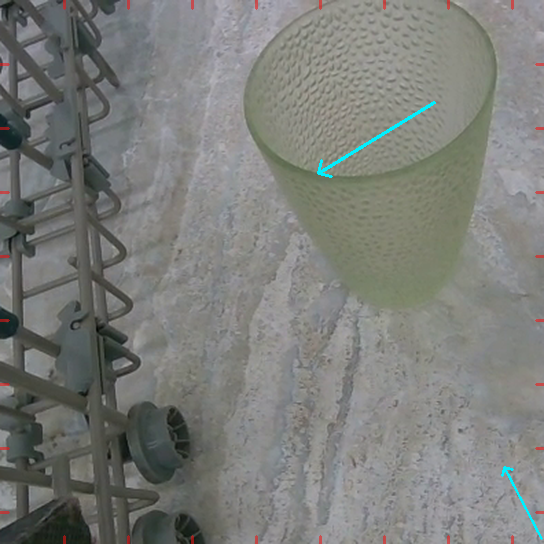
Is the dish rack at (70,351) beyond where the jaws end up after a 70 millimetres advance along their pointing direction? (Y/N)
Y

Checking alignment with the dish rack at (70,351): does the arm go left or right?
left

